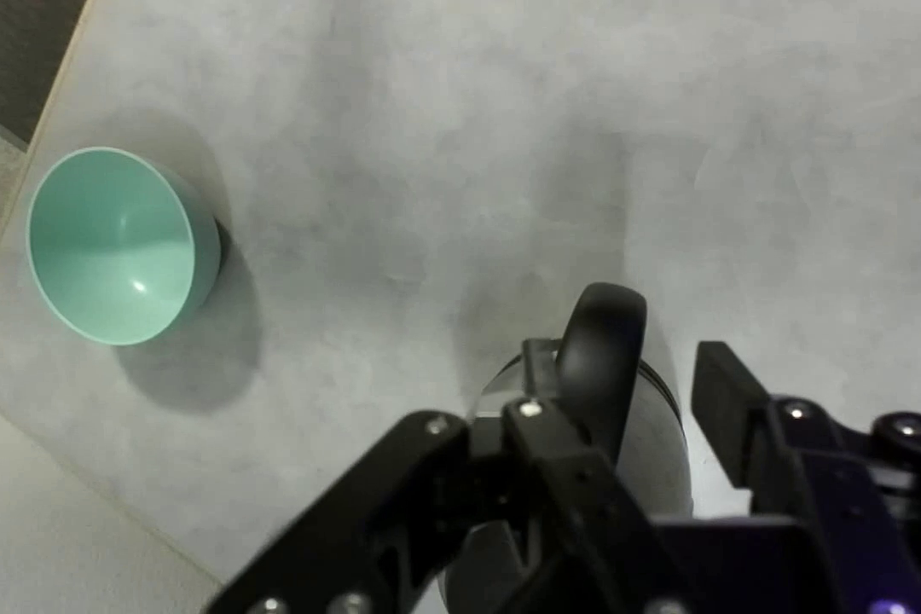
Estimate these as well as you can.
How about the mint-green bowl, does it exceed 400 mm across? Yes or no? no
